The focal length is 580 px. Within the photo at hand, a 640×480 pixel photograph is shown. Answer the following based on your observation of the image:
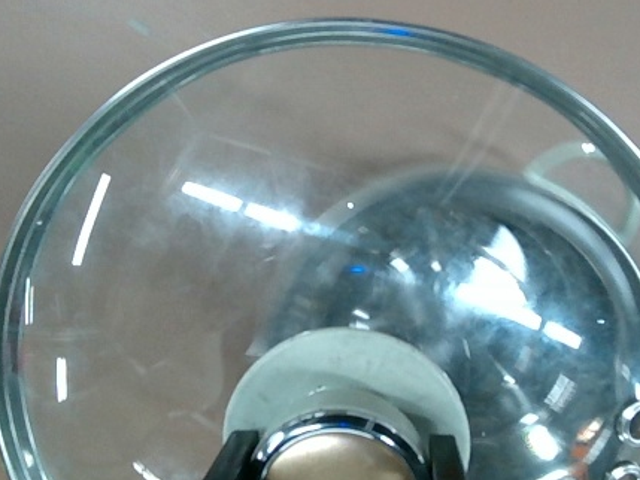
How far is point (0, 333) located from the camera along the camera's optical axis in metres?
0.200

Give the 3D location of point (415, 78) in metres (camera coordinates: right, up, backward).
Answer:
(0.071, 0.120, -0.428)

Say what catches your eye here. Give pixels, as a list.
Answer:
- lid [181,275]

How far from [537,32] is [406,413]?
0.365m

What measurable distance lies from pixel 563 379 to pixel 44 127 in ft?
1.427

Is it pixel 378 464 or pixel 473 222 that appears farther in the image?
pixel 473 222

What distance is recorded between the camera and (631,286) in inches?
7.60

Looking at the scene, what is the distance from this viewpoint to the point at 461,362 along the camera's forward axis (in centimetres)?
20.7

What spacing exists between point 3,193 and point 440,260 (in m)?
0.411

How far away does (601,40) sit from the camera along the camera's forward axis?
0.420m

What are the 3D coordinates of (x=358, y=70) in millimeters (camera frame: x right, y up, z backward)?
(29, 124, -429)

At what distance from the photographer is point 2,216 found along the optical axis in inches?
19.43

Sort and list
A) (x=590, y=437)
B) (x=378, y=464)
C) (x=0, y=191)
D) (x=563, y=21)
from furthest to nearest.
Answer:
(x=0, y=191), (x=563, y=21), (x=590, y=437), (x=378, y=464)

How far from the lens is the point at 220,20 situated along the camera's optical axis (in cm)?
45.3

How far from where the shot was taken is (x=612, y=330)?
0.195 metres

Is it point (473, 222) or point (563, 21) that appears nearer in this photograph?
point (473, 222)

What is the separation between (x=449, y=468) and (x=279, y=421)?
44 mm

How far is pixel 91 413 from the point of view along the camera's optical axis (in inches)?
8.82
